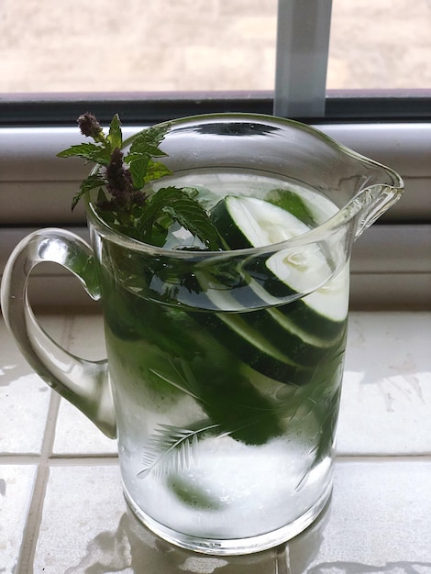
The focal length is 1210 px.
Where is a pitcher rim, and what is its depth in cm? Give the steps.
Pixel: (273, 247)
Opposite edges: (92, 222), (394, 172)
Size in the image = √((394 - 92)² + (222 - 172)²) = 306 px
True size ≈ 13.0 cm
Depth = focal length × true size / size in the image = 1210 × 13.0 / 306 = 51.4 cm
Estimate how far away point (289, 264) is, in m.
0.510
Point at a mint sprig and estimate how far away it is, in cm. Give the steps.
Pixel: (131, 186)
Opposite edges: (78, 122), (219, 248)
Size in the image = √((219 - 78)² + (248 - 122)²) = 189 px
True size ≈ 8.1 cm
Depth = focal length × true size / size in the image = 1210 × 8.1 / 189 = 51.9 cm
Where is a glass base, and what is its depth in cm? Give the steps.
Pixel: (232, 542)
Opposite edges: (149, 529), (318, 514)
Size in the image = √((318 - 149)² + (529 - 514)²) = 170 px
True size ≈ 8.1 cm
Depth = focal length × true size / size in the image = 1210 × 8.1 / 170 = 57.7 cm
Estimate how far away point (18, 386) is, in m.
0.688
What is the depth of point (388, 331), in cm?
72.8
